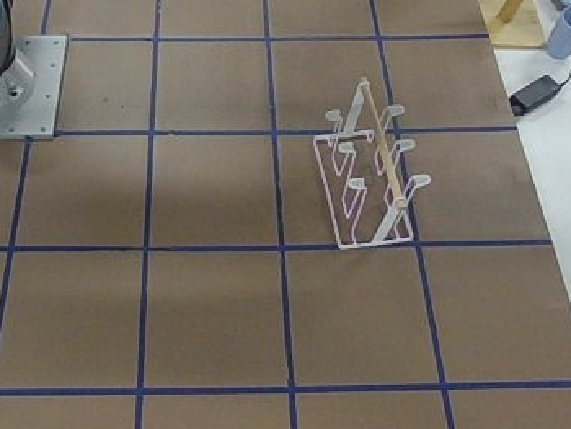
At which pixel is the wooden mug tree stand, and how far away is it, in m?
(508, 20), 1.397 m
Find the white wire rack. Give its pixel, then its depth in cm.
(369, 190), 111.8 cm
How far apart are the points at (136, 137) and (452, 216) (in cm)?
60.6
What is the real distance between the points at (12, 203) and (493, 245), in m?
0.867
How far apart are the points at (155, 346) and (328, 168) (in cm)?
45.5
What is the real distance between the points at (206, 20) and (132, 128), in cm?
31.2
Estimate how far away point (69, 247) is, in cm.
106.3
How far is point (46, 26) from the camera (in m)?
1.315
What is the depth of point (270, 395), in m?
0.940
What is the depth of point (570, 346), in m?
0.975
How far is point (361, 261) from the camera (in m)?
1.044
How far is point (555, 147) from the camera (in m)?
1.242
